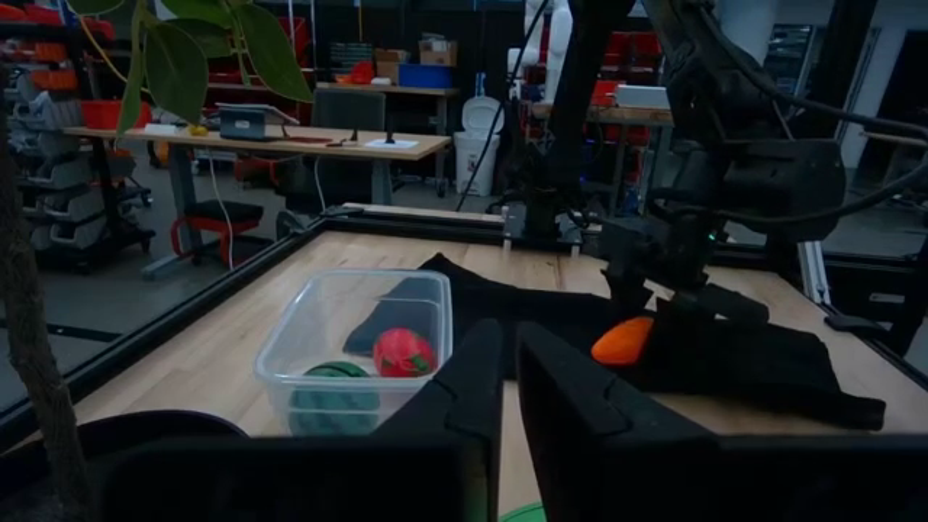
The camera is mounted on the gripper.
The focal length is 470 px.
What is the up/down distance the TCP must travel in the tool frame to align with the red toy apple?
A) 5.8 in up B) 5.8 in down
B)

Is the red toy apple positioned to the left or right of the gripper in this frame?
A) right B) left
B)

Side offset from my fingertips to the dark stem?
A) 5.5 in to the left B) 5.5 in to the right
A)

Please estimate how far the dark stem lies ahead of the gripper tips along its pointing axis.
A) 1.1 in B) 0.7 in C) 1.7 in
A)

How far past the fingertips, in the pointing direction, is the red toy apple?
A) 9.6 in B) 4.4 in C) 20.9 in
A)

